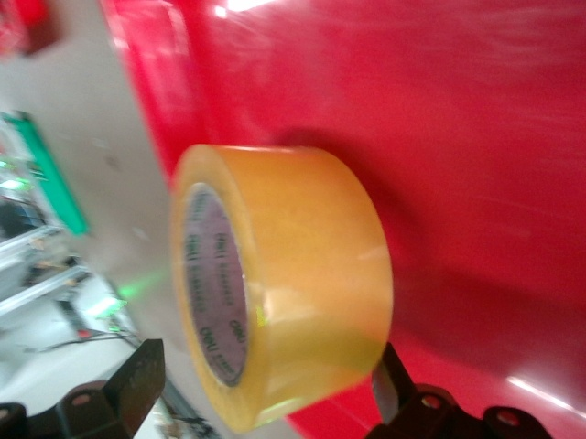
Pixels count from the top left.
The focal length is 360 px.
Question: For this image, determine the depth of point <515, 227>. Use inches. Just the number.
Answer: 4.3

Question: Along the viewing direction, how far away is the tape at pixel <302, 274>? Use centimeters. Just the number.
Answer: 10.6

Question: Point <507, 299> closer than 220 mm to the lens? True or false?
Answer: true

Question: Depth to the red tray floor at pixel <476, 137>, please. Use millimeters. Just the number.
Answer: 105

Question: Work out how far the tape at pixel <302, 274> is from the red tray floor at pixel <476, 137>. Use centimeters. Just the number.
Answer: 6.6

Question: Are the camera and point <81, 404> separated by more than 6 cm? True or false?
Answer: true

